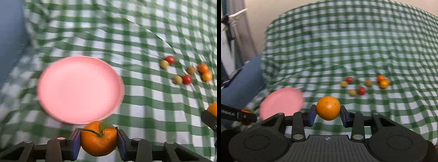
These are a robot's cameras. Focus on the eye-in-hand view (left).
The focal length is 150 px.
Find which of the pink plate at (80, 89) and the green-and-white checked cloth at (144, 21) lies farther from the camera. The green-and-white checked cloth is the more distant one.
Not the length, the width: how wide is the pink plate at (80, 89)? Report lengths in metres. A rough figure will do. Close to 0.20 metres.
